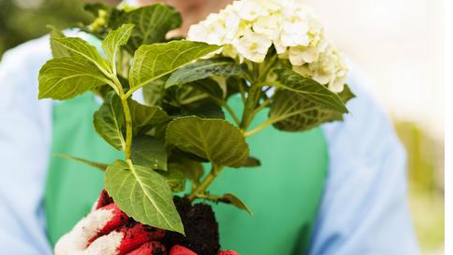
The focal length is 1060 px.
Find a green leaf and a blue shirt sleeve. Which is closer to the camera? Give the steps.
Green leaf: pixel (164, 60), depth ≈ 92.5 cm
Blue shirt sleeve: pixel (365, 223), depth ≈ 134.4 cm
Compare the depths: 92.5 < 134.4
Answer: green leaf
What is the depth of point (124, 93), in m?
0.96
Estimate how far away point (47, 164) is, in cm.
138.8
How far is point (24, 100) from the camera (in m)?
1.42
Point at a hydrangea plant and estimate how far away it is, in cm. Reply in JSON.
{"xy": [195, 92], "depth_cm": 103.5}
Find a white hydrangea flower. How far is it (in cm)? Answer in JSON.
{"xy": [277, 33], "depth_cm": 93.5}
